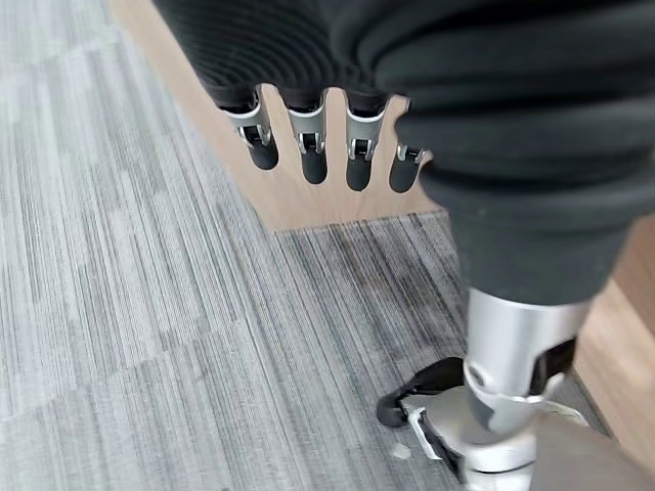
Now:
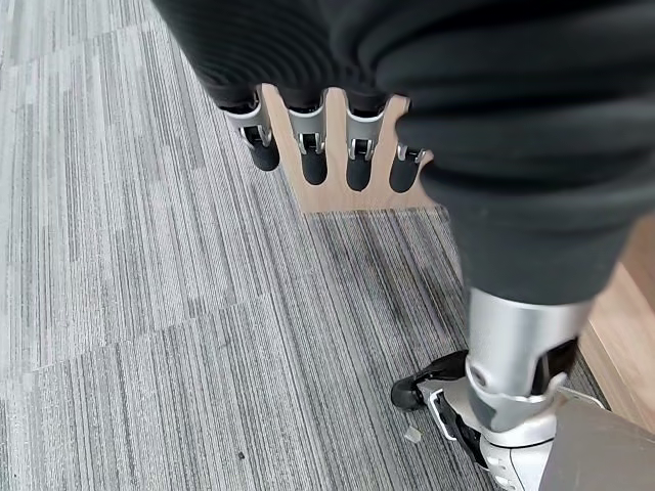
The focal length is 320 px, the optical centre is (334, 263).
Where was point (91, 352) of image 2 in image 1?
[63, 396]
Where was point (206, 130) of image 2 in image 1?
[165, 151]
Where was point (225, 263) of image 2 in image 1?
[196, 290]
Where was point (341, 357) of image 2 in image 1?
[323, 378]
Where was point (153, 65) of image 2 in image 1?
[103, 87]
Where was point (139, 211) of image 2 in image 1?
[101, 242]
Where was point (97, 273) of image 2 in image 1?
[62, 312]
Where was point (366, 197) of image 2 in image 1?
[337, 211]
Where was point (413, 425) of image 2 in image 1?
[402, 441]
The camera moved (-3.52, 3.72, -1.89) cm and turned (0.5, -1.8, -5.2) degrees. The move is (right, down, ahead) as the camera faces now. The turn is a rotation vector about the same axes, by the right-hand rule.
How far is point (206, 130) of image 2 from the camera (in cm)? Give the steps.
In image 1: (165, 151)
Lens distortion: small
Corrected for the turn = (165, 151) rotated by (-0.5, 1.8, 5.2) degrees = (189, 142)
Disparity in x = 189 - 206 = -17 px
Pixels from centre = 189 - 334 = -145 px
Depth = (focal length * move right - pixels from centre * move ahead) / disparity = (320 * (-3.52) - (-145) * (-1.89)) / (-17) = (-1126.4 - 274.05) / (-17) = -1400.45 / (-17) = 82.4 cm
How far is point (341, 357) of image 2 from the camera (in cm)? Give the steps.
In image 1: (323, 378)
Lens distortion: small
Corrected for the turn = (323, 378) rotated by (-0.5, 1.8, 5.2) degrees = (323, 380)
Disparity in y = 380 - 357 = 23 px
Pixels from centre = 380 - 263 = 117 px
Depth = (focal length * move down - pixels from centre * move ahead) / disparity = (320 * 3.72 - 117 * (-1.89)) / 23 = (1190.4 - (-221.13)) / 23 = 1411.53 / 23 = 61.4 cm
